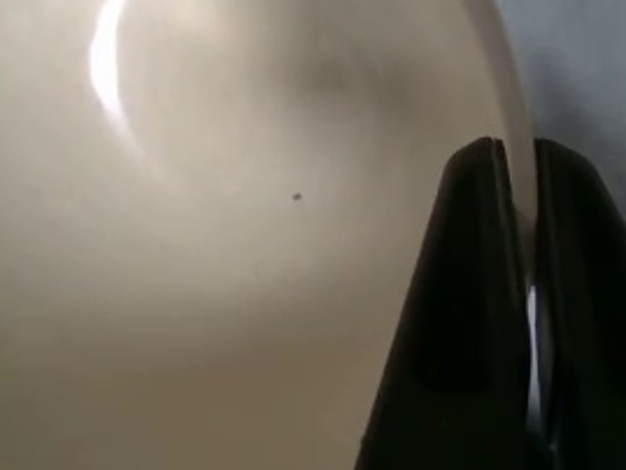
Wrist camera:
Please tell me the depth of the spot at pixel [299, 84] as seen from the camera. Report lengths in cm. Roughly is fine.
It's about 17 cm away.

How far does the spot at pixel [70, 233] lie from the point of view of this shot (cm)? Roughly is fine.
I'd estimate 19 cm.

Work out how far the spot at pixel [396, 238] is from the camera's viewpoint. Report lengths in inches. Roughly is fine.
About 6 in from the camera.

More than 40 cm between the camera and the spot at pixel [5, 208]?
no

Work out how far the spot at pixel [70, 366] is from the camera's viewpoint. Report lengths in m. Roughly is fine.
0.18 m, roughly.

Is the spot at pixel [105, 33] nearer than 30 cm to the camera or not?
yes

